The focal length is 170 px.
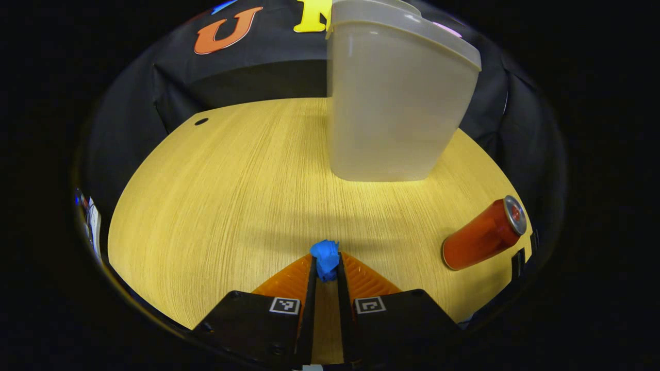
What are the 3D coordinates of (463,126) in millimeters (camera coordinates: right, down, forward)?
(805, -427, 683)

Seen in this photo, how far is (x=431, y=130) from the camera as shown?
0.158m

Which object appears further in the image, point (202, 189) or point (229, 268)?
point (202, 189)

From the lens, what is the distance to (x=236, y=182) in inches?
8.75

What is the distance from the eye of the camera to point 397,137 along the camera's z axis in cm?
17.1

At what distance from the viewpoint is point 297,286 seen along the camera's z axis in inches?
3.44

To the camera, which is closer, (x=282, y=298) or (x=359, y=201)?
(x=282, y=298)

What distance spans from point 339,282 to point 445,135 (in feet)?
0.713

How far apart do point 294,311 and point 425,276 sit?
6.15 inches

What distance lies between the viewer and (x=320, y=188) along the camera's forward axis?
8.74 inches

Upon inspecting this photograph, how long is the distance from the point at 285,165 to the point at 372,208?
151 mm

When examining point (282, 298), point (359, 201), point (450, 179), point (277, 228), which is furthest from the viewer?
point (450, 179)

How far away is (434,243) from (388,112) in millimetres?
183

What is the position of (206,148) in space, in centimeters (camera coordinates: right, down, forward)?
(-27.5, -10.2, 28.3)

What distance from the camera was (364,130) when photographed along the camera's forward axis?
166 millimetres

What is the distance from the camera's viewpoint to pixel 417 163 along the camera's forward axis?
20.7 centimetres

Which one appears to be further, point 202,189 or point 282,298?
point 202,189

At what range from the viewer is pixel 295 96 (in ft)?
2.025

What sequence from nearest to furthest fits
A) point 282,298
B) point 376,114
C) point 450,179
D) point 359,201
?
1. point 282,298
2. point 376,114
3. point 359,201
4. point 450,179

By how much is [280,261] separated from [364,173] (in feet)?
0.535

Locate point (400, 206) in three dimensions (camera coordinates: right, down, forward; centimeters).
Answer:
(9.6, 2.7, 20.7)

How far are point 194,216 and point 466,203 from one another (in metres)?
0.430

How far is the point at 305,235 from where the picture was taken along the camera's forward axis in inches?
6.85
